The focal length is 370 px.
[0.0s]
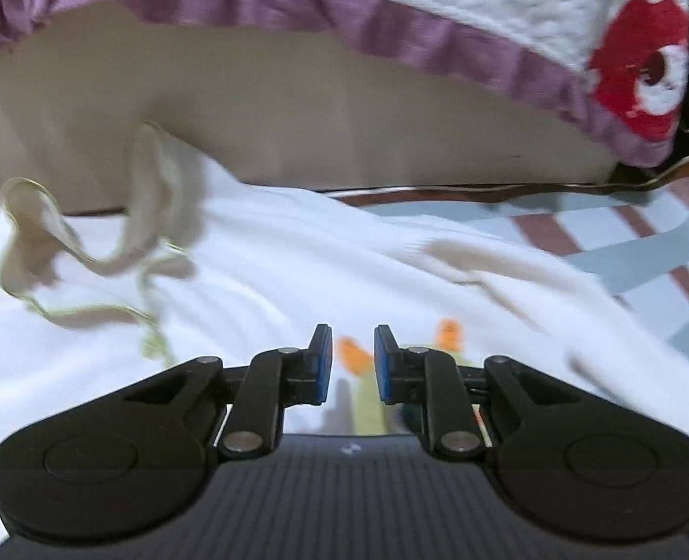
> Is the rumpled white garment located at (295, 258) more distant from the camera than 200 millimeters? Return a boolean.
true
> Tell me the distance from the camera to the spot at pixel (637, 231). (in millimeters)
380 millimeters
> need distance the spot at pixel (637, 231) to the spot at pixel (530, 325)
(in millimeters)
286 millimeters
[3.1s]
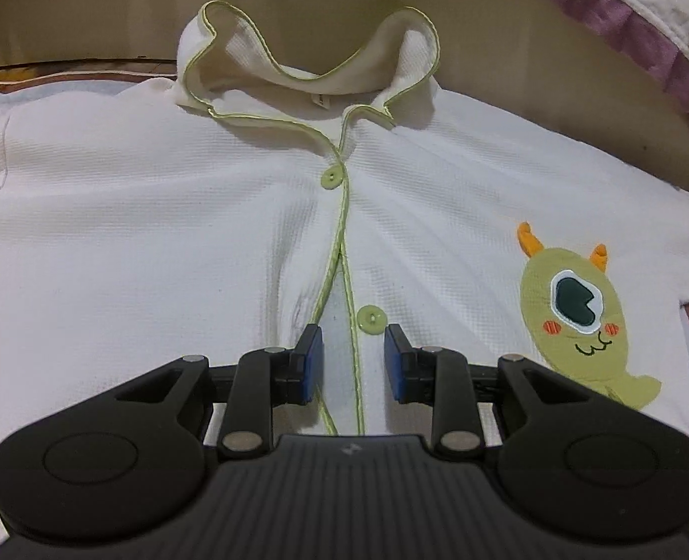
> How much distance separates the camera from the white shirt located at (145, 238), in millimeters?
189 millimeters
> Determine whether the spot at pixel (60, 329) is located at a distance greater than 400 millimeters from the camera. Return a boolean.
false
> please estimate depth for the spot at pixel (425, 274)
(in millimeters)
209 millimeters
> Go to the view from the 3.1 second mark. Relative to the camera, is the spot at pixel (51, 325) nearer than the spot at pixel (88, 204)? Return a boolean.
true
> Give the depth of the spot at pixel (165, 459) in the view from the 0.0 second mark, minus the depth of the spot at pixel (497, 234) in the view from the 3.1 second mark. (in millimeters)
-182 millimeters
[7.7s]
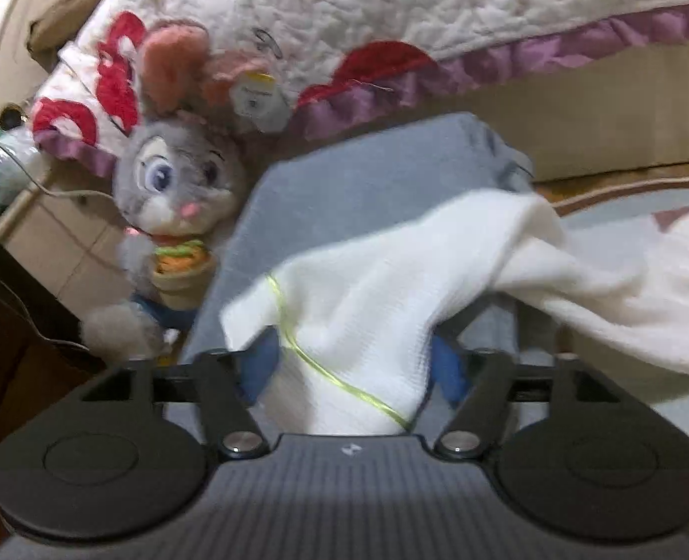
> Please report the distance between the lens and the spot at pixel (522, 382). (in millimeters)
84 millimeters
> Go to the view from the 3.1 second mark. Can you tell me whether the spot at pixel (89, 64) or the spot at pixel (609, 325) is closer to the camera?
the spot at pixel (609, 325)
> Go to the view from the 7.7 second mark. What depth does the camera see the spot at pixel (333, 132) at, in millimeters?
467 millimeters
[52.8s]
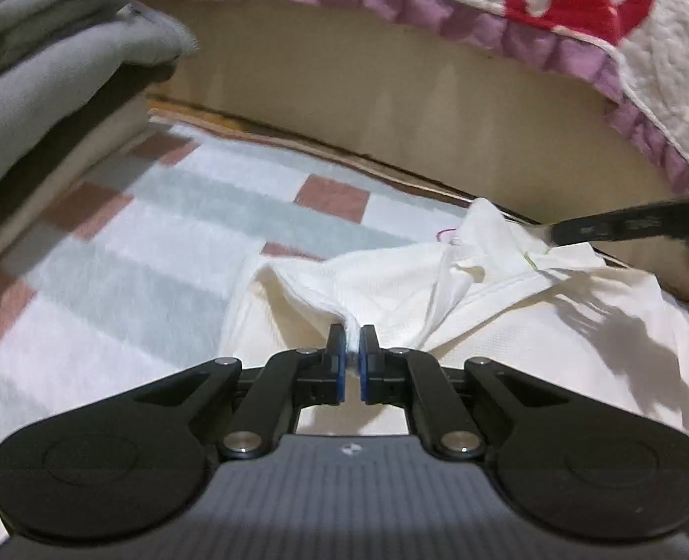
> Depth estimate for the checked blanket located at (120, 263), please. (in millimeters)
253 millimeters
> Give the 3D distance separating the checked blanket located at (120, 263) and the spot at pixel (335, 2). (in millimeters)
342 millimeters
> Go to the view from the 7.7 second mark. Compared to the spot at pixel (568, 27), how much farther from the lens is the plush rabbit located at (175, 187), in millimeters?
187 millimeters
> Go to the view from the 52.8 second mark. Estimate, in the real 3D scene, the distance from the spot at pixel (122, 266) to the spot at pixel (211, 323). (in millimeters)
91 millimeters
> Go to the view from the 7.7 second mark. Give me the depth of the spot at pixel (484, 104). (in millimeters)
395 millimeters
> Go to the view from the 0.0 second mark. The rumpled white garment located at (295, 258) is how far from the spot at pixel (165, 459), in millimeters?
237 millimeters
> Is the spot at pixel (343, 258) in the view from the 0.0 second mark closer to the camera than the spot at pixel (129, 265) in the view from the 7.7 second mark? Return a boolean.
true
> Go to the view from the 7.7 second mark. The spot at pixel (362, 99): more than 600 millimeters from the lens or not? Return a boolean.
false
